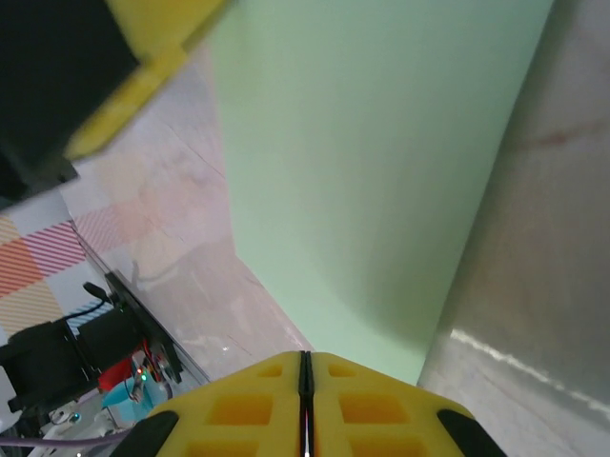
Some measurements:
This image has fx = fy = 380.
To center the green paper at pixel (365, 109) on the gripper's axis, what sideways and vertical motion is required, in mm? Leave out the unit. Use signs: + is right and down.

13, -60

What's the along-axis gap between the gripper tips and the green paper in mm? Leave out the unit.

20

